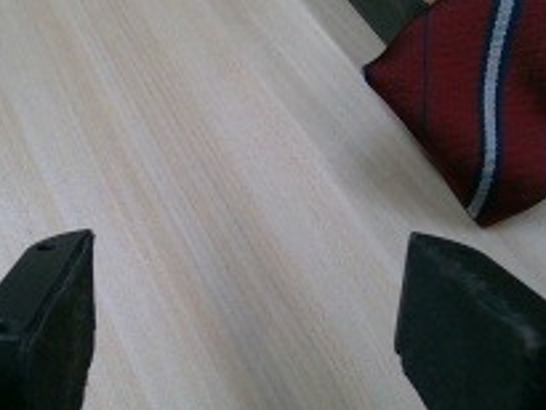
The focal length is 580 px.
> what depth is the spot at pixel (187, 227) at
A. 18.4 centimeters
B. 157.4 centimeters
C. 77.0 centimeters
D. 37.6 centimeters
A.
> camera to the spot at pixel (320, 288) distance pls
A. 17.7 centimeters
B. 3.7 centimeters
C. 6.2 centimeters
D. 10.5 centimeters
A.
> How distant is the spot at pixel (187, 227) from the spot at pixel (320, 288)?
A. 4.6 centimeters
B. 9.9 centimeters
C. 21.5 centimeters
A.
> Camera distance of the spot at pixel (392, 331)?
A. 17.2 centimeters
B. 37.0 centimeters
A.
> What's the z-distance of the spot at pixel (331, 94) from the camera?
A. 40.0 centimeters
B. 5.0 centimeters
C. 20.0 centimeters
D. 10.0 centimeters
C.
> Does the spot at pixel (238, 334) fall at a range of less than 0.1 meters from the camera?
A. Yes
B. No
B.
